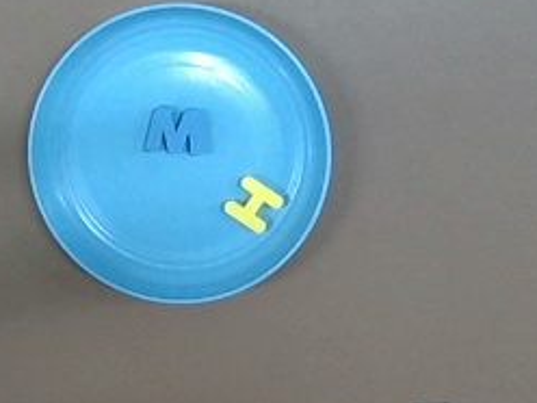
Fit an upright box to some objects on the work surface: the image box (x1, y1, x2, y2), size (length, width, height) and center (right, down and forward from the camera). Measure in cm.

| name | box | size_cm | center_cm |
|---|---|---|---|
| blue plate | [28, 4, 331, 303] | [19.5, 19.1, 1.8] | [-5.8, -3.1, 55.7] |

